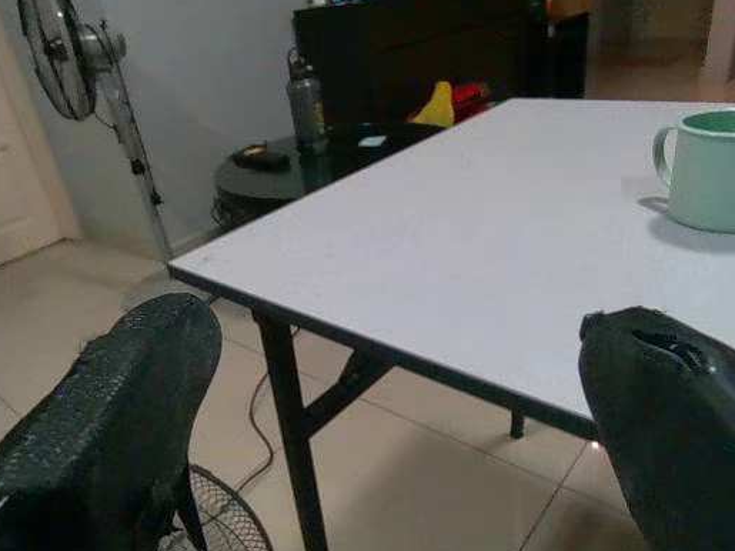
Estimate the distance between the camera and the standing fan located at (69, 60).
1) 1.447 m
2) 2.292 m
1) 1.447 m
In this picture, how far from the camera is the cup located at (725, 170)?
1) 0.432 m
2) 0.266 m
1) 0.432 m
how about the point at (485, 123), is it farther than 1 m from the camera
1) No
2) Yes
1) No
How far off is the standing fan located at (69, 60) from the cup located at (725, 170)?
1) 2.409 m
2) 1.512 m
2) 1.512 m
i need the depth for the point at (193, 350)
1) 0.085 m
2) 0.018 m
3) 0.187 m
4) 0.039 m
1) 0.085 m
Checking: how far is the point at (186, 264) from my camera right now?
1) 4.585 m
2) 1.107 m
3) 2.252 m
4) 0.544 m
4) 0.544 m
